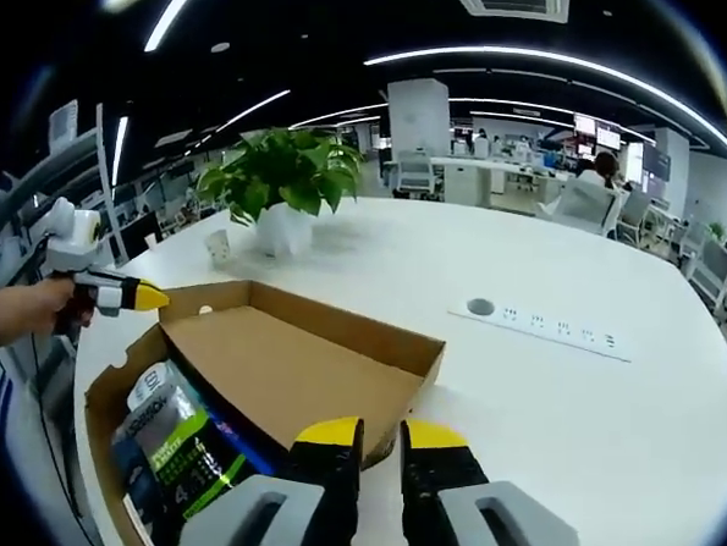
Q1. Is the potted green plant near (281, 181) farther from the camera than the small white cup near (220, 244), or is it the other way around?
A1. the small white cup

Q2. depth check: pixel (265, 131) beyond pixel (447, 436)? Reply YES or NO.
A2. YES

Q3. How far is the white power strip near (550, 334) from me, looking through this camera?
A3. about 270 mm

Q4. which of pixel (560, 321) and pixel (562, 274) does the camera see from farther away
A4. pixel (562, 274)

